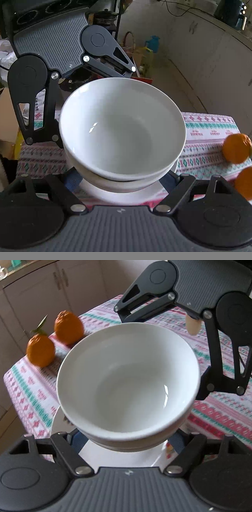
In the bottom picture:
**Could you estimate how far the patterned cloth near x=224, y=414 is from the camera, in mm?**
217 millimetres

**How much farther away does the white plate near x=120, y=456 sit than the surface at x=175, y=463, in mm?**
127 millimetres

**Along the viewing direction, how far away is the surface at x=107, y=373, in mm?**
149 millimetres

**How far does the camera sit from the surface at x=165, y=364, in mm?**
140 millimetres

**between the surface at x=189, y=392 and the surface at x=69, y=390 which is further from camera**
the surface at x=69, y=390

